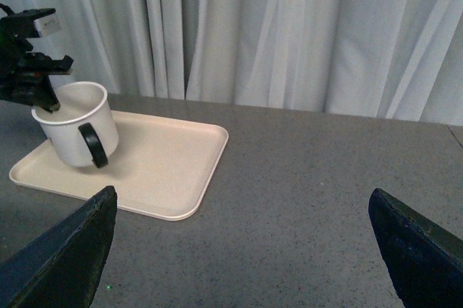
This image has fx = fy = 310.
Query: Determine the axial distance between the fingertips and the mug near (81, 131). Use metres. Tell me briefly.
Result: 0.258 metres in the pointing direction.
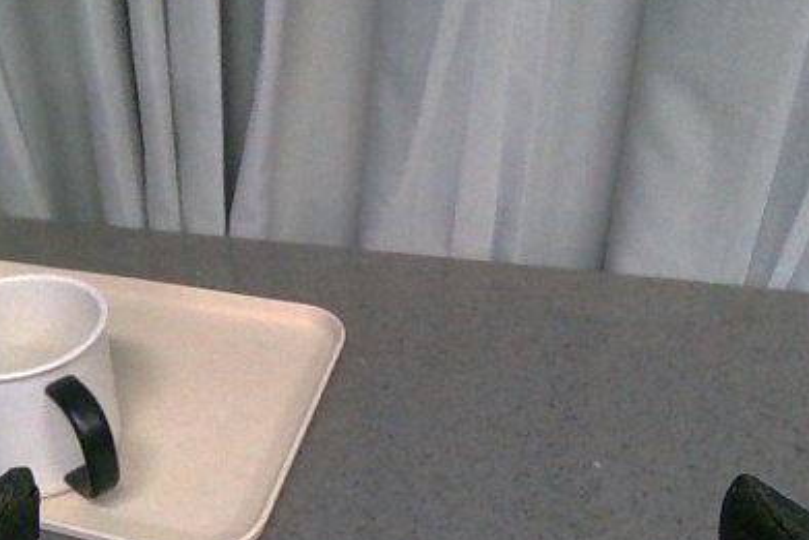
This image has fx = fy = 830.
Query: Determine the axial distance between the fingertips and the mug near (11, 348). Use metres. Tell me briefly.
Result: 0.316 metres in the pointing direction.
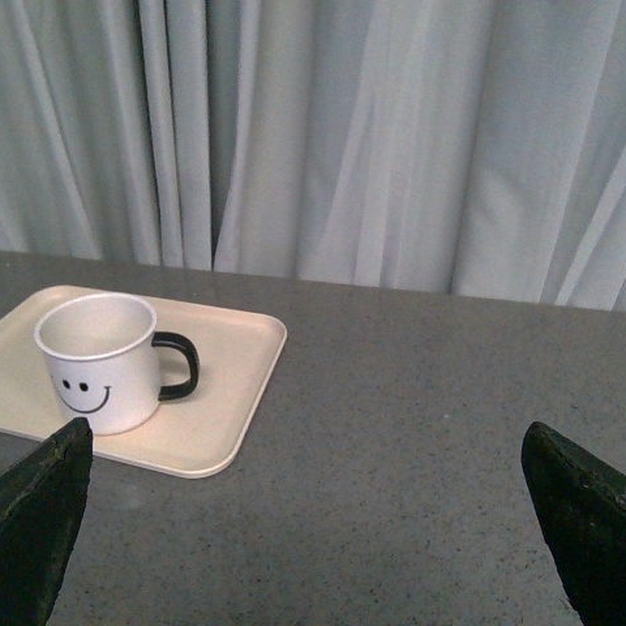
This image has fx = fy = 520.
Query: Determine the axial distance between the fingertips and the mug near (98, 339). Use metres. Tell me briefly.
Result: 0.315 metres in the pointing direction.
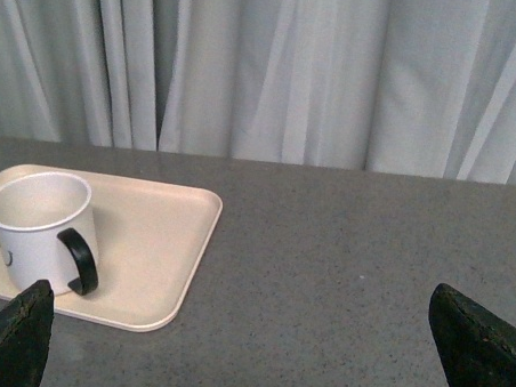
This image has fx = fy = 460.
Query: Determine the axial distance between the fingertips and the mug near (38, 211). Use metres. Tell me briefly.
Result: 0.317 metres in the pointing direction.
